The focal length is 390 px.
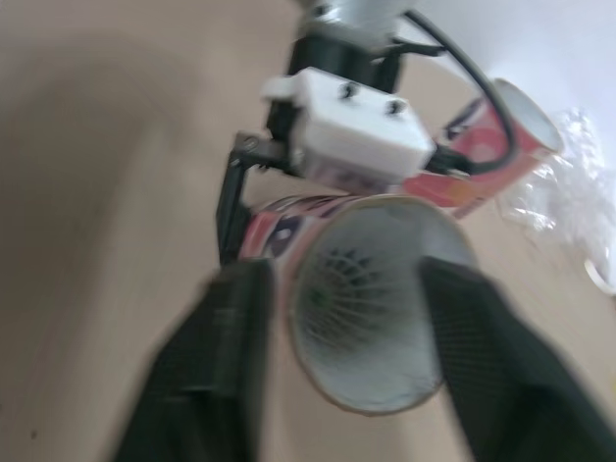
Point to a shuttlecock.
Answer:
(351, 290)

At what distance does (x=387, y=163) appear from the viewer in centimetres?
13.0

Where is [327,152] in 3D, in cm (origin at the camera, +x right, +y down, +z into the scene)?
(0.6, -2.6, 12.8)

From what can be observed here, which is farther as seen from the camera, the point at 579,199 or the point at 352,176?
the point at 579,199

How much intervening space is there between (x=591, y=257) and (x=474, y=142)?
436mm

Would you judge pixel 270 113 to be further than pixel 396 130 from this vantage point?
Yes

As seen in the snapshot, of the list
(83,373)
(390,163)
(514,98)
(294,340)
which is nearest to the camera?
(294,340)

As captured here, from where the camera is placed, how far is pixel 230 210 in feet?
0.639

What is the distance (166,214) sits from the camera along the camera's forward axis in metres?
0.241

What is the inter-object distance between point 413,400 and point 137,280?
0.165 meters

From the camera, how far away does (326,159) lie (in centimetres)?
13.0

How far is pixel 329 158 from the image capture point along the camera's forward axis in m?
0.130

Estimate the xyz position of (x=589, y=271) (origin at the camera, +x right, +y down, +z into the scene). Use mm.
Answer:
(403, 58, 546)

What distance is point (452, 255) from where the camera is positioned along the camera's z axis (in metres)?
0.125

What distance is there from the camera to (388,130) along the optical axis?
131 millimetres

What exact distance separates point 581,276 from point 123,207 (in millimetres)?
580

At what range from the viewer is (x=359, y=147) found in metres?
0.127

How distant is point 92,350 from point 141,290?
38mm
